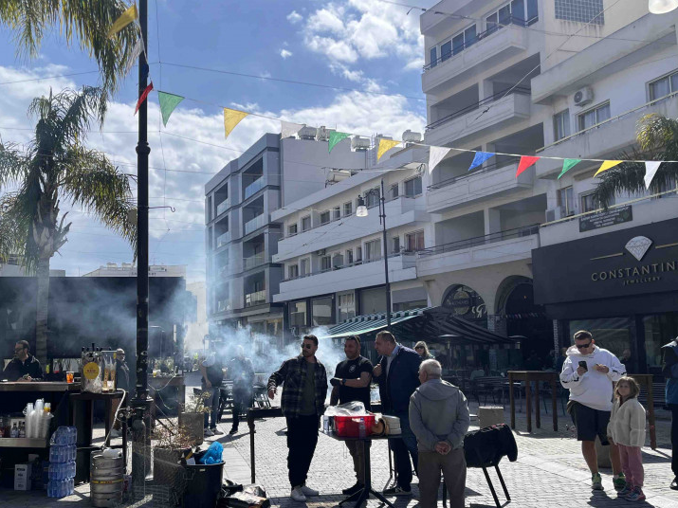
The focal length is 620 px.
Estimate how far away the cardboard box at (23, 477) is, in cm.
728.9
